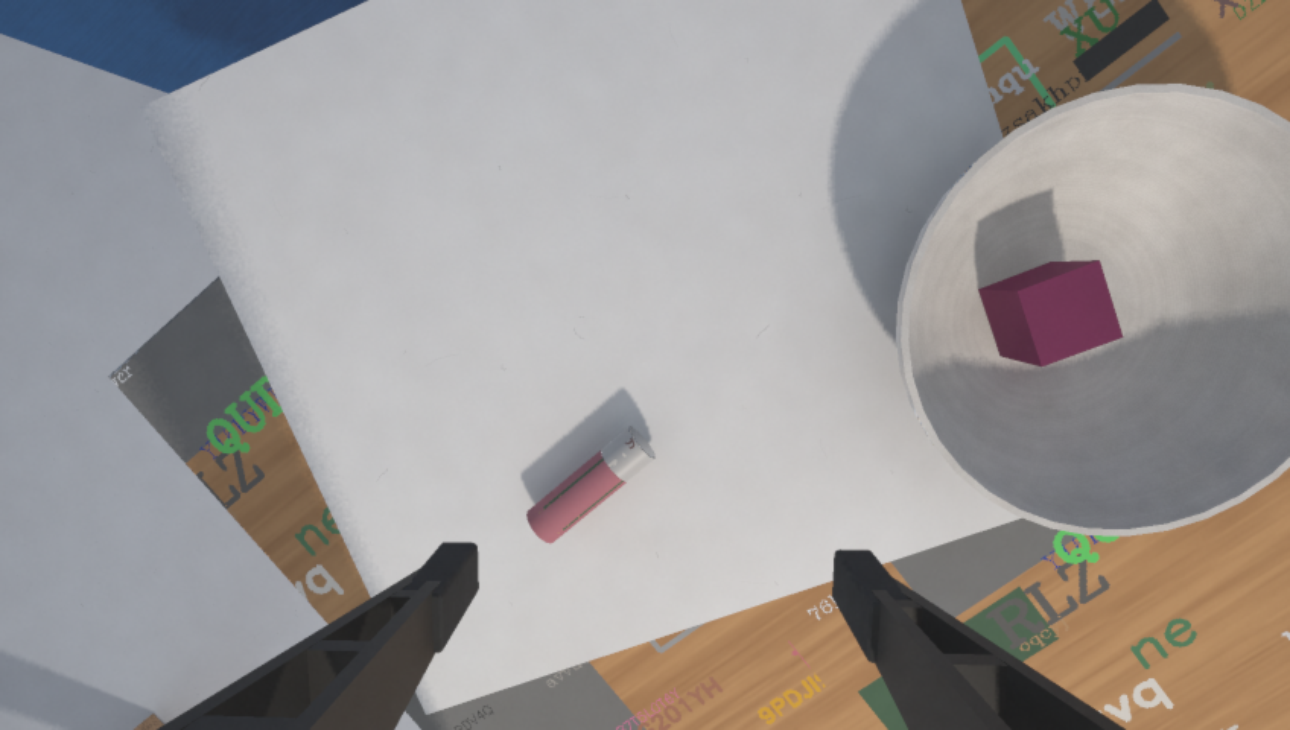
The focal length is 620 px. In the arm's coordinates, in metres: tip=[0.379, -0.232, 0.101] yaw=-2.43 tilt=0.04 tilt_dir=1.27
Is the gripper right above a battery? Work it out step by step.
Battery: pixel (590, 485)
Spot straight below the gripper: (668, 403)
Offset right in the image ~ -0.037 m
Offset up in the image ~ -0.038 m
Image right, in the arm's axes = (cos(yaw), sin(yaw)) = (cos(-2.43), sin(-2.43)) = (-0.757, -0.653)
Image up, in the arm's axes = (-sin(yaw), cos(yaw)) = (0.653, -0.757)
Move = offset right * image right + offset up * image up = -0.037 * (-0.757, -0.653) + (-0.038) * (0.653, -0.757) = (0.003, 0.053) m
Target = tip + move = (0.379, -0.232) + (0.003, 0.053) = (0.382, -0.179) m
Length of the move = sqrt(0.003**2 + 0.053**2) = 0.053 m
Lined up (within 0.02 m)? 0.053 >= 0.02, so no
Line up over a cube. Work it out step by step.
Cube: pixel (1051, 312)
Spot straight below the gripper: (668, 403)
Offset right in the image ~ 0.163 m
Offset up in the image ~ 0.051 m
Image right, in the arm's axes = (cos(yaw), sin(yaw)) = (cos(-2.43), sin(-2.43)) = (-0.757, -0.653)
Image up, in the arm's axes = (-sin(yaw), cos(yaw)) = (0.653, -0.757)
Move = offset right * image right + offset up * image up = 0.163 * (-0.757, -0.653) + 0.051 * (0.653, -0.757) = (-0.090, -0.145) m
Target = tip + move = (0.379, -0.232) + (-0.090, -0.145) = (0.289, -0.377) m
Length of the move = sqrt((-0.090)**2 + (-0.145)**2) = 0.171 m
Lined up to begin with (within 0.02 m)? 0.171 >= 0.02, so no
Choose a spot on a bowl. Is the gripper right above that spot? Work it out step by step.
Bowl: pixel (1176, 294)
Spot straight below the gripper: (668, 403)
Offset right in the image ~ 0.236 m
Offset up in the image ~ 0.059 m
Image right, in the arm's axes = (cos(yaw), sin(yaw)) = (cos(-2.43), sin(-2.43)) = (-0.757, -0.653)
Image up, in the arm's axes = (-sin(yaw), cos(yaw)) = (0.653, -0.757)
Move = offset right * image right + offset up * image up = 0.236 * (-0.757, -0.653) + 0.059 * (0.653, -0.757) = (-0.140, -0.199) m
Target = tip + move = (0.379, -0.232) + (-0.140, -0.199) = (0.239, -0.431) m
Length of the move = sqrt((-0.140)**2 + (-0.199)**2) = 0.243 m
Lined up (within 0.02 m)? 0.243 >= 0.02, so no
